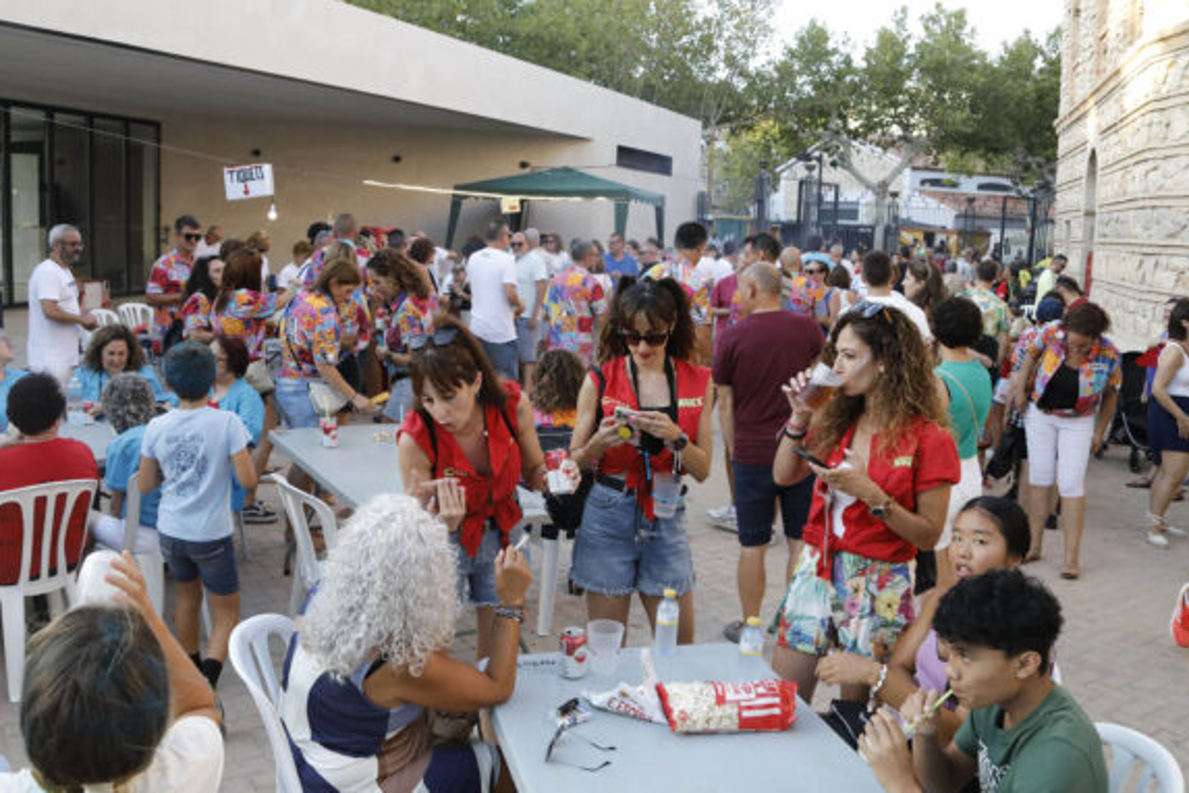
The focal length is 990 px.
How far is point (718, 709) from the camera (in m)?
2.471
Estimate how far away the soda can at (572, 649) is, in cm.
275.2
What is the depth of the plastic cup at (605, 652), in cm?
280.9
